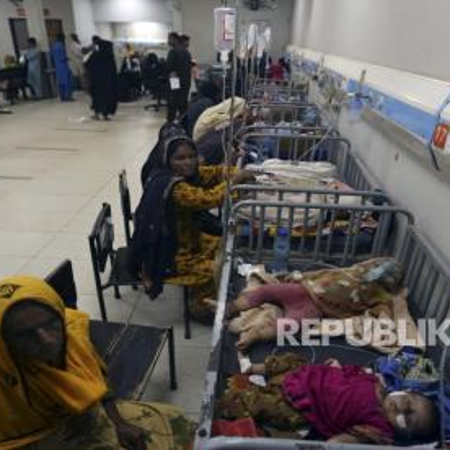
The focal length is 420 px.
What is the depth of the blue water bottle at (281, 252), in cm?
203.7
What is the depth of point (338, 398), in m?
1.303
